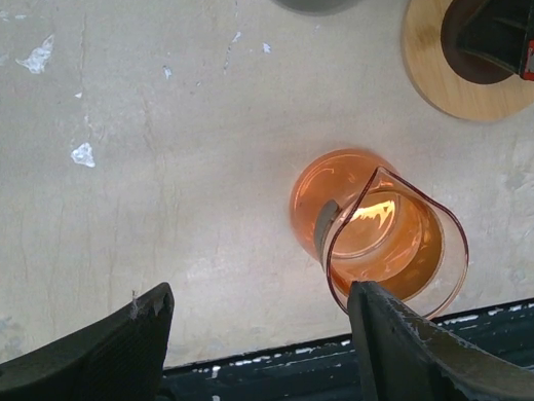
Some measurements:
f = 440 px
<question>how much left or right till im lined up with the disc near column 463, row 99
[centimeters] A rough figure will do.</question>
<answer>13 centimeters right.</answer>
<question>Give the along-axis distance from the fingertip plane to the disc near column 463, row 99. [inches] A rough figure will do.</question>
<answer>8 inches.</answer>
